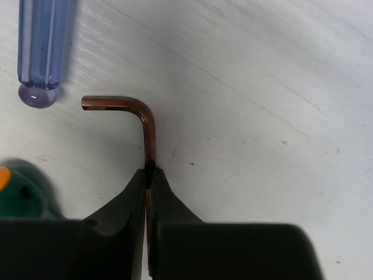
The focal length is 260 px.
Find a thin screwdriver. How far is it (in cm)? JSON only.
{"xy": [45, 23], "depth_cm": 9.7}
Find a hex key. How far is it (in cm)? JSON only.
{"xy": [146, 125], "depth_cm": 12.9}
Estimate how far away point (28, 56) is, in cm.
10.2
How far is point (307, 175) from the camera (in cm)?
14.6
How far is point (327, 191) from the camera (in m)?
0.153
